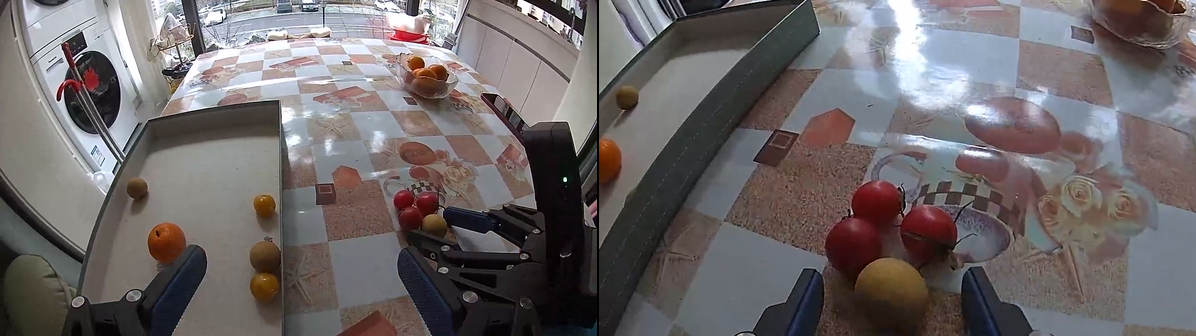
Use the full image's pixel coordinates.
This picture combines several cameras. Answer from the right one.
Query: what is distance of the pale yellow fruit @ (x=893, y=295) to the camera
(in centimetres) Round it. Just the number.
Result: 11
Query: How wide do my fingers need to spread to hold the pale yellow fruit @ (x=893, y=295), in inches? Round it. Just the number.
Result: 1
